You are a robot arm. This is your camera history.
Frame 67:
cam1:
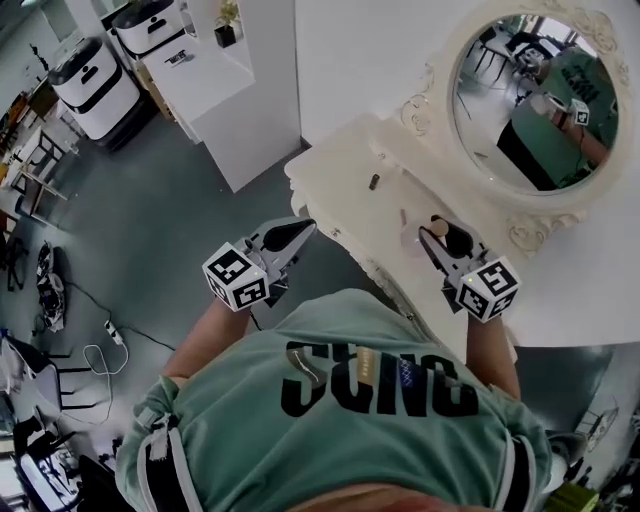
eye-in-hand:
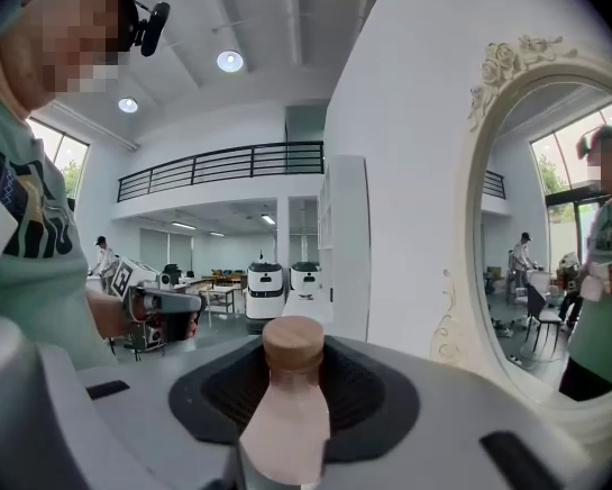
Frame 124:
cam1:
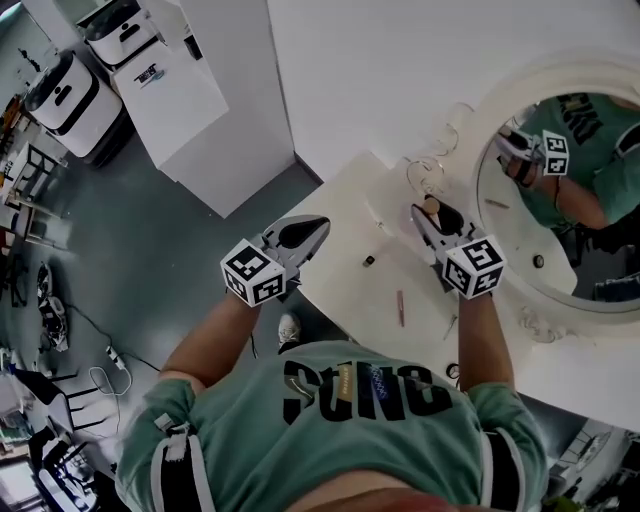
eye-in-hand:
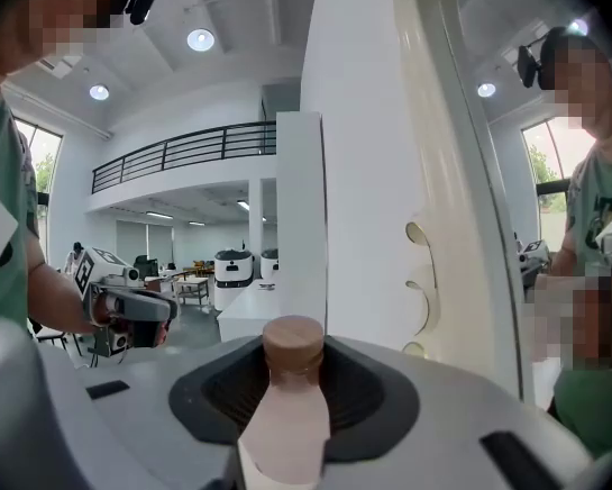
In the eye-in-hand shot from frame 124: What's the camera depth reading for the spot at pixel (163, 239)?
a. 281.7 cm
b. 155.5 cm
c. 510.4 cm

c.

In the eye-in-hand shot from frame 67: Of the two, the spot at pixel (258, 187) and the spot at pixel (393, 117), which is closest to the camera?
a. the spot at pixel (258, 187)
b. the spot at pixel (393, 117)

b.

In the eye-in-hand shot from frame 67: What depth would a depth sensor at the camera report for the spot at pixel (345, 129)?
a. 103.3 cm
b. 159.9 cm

b.

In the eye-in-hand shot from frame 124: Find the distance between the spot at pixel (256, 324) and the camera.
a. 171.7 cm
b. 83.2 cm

b.

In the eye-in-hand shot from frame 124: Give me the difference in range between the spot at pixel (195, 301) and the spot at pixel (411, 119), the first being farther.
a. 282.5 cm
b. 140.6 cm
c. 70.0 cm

a.

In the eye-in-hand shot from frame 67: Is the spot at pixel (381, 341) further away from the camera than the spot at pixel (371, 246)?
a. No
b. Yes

a.

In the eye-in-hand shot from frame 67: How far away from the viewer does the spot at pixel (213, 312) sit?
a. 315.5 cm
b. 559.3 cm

a.

